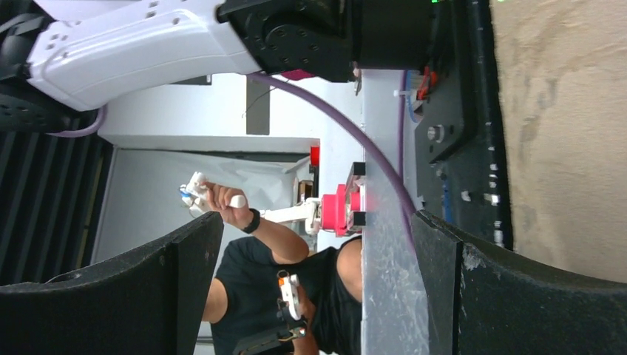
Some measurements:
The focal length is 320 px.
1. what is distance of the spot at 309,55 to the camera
The camera is 0.221 meters from the spot at 309,55.
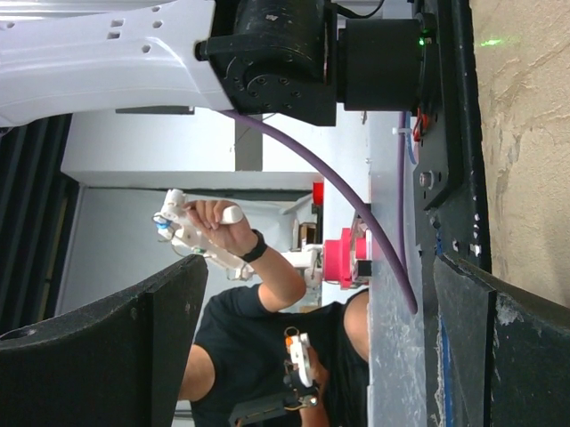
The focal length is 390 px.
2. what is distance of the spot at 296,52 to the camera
The camera is 0.228 meters from the spot at 296,52.
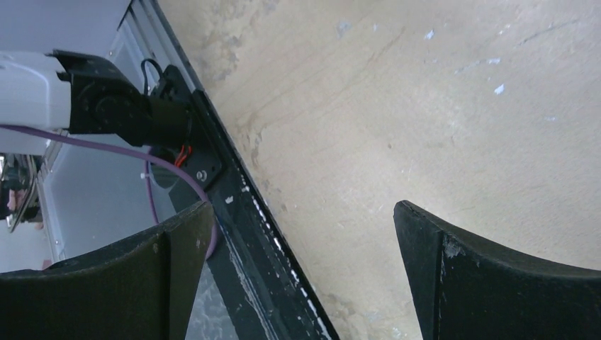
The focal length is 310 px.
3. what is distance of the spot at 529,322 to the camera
The camera is 0.061 meters from the spot at 529,322.
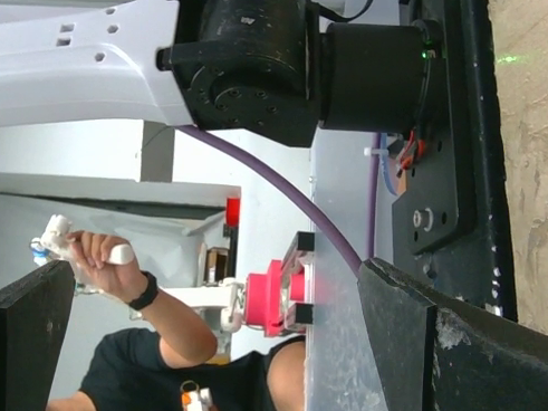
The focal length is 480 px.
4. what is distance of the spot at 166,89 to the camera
The camera is 0.258 meters from the spot at 166,89.
